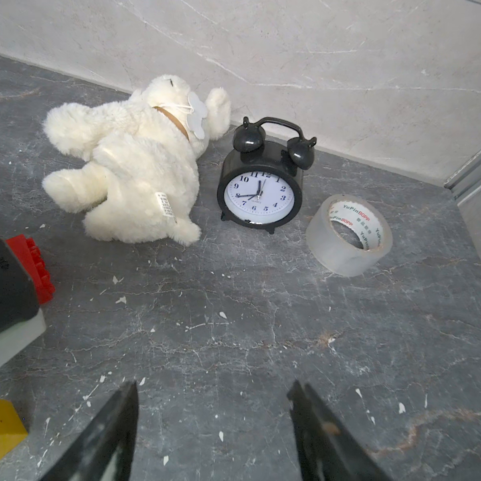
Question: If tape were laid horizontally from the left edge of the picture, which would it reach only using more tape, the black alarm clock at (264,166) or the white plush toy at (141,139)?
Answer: the black alarm clock

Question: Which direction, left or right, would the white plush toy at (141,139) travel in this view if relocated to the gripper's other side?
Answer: right

